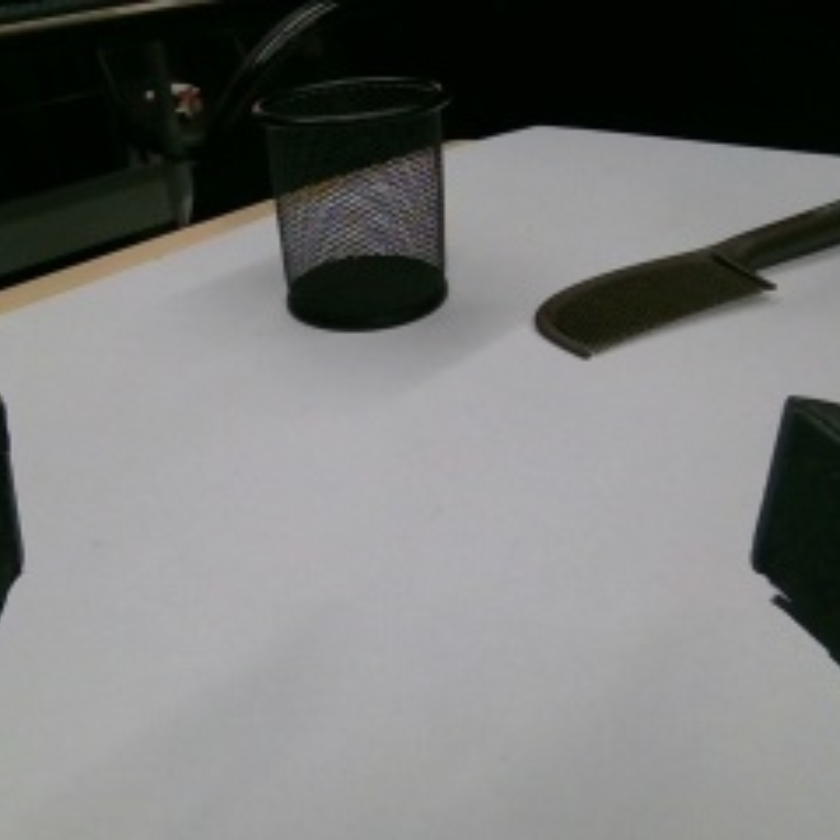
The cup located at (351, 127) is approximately 7.8 centimetres in width.
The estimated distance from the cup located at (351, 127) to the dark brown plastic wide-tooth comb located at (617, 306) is 14.6 centimetres.
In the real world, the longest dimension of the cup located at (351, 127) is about 12.0 centimetres.
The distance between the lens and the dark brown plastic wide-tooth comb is 35.0 centimetres.
